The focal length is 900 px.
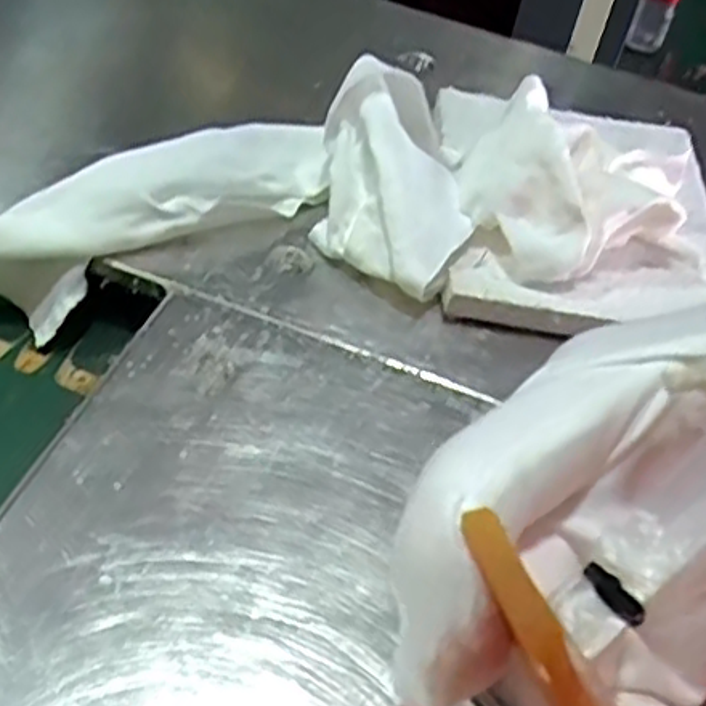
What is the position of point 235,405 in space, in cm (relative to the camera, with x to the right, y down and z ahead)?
(-4.4, 1.9, 33.6)

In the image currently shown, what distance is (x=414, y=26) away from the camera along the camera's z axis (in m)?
0.57

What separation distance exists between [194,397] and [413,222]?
0.12 metres

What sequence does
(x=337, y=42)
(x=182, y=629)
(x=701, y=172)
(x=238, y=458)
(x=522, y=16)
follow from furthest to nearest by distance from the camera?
(x=522, y=16) → (x=337, y=42) → (x=701, y=172) → (x=238, y=458) → (x=182, y=629)

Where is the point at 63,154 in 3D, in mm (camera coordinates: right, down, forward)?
(-217, -148, 668)

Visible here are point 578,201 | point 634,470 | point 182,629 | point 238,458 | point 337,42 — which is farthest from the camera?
point 337,42

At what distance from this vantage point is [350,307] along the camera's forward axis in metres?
0.38

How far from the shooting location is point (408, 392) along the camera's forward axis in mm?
351

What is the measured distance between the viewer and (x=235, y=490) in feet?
1.02

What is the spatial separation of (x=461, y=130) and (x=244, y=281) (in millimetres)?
146

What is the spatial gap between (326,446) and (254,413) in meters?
0.03

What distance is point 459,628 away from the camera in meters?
0.12

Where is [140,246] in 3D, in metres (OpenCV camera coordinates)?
(-0.090, -0.045, 0.379)

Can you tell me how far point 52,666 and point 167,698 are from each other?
3.5 centimetres

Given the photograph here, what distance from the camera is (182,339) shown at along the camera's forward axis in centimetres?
35.4

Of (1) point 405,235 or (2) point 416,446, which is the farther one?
(1) point 405,235

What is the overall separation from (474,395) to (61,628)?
173 mm

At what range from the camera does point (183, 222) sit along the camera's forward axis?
382 mm

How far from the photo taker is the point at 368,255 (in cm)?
38.0

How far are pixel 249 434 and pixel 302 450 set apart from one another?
0.02 meters

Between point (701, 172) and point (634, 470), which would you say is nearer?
point (634, 470)

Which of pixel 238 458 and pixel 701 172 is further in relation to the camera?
pixel 701 172

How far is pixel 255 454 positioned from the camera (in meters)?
0.32
